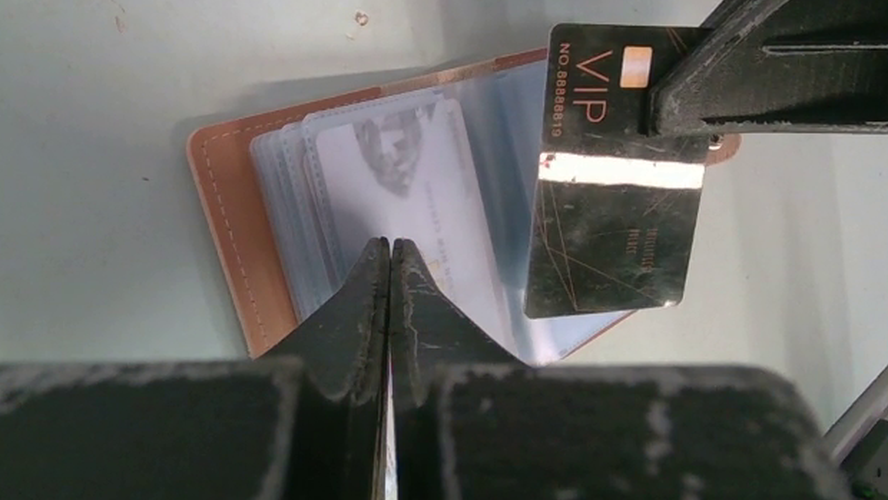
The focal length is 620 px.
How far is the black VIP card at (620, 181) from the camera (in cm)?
17.8
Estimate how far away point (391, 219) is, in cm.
15.9
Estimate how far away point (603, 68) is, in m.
0.167
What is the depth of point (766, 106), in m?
0.171
